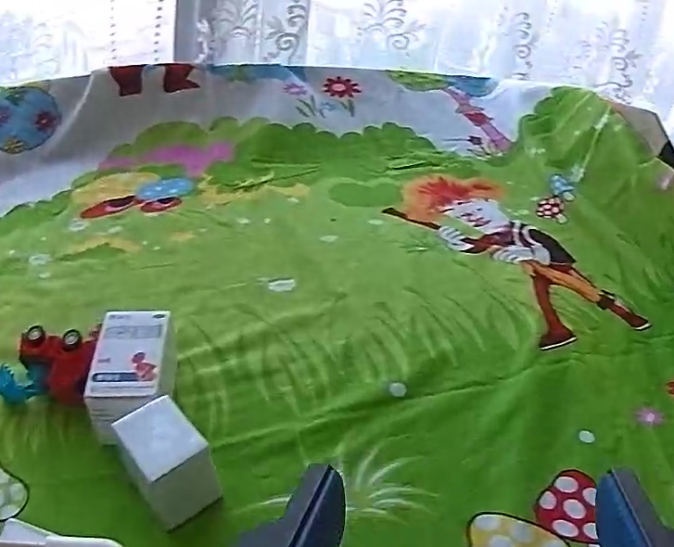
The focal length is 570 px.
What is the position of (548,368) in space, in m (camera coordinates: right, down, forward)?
(0.141, 0.064, 0.362)

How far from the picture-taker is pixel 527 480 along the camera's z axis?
29.1 cm

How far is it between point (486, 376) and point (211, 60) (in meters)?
0.543

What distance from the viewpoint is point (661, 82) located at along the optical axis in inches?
34.76

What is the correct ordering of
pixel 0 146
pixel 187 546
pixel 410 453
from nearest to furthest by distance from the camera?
pixel 187 546 < pixel 410 453 < pixel 0 146

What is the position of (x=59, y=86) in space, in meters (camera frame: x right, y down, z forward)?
(-0.328, -0.215, 0.581)

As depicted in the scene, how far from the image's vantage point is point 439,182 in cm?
58.2

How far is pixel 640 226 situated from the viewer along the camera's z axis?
0.484m

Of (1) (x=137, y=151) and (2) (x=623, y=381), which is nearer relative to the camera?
(2) (x=623, y=381)

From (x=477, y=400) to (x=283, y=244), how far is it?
0.682 ft

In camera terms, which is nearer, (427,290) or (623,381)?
(623,381)

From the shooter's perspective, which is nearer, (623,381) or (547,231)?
(623,381)

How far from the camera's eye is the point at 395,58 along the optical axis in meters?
0.745

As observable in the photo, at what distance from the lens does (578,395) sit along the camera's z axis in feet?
1.137

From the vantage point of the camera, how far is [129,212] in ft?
1.618

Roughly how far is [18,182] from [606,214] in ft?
1.961

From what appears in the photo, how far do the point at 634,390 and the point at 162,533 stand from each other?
31.4 centimetres

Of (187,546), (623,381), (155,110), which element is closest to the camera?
(187,546)

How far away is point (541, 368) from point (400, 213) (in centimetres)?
21.5

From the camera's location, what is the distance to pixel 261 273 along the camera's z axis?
431mm

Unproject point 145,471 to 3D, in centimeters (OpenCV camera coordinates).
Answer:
(-8.9, 8.4, 23.4)

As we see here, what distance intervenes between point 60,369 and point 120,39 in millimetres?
532

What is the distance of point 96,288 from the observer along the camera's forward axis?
0.403 meters
